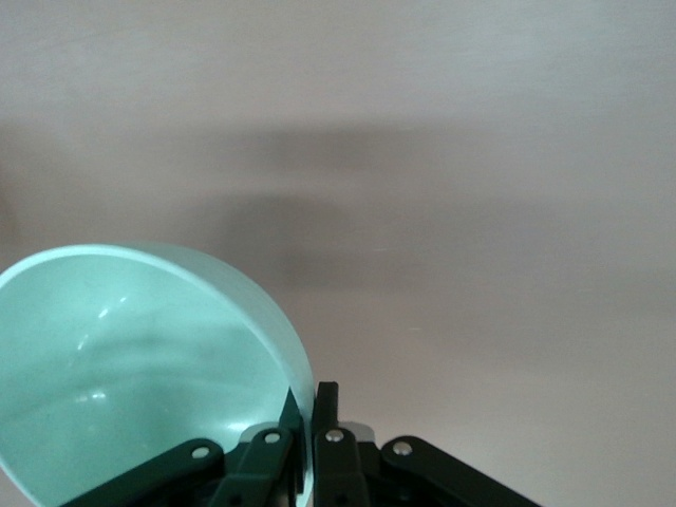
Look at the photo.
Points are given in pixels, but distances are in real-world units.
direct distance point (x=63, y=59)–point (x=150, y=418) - 12 inches.
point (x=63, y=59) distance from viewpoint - 13 inches.
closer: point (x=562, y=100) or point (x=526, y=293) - Point (x=562, y=100).
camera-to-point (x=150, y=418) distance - 8 inches.
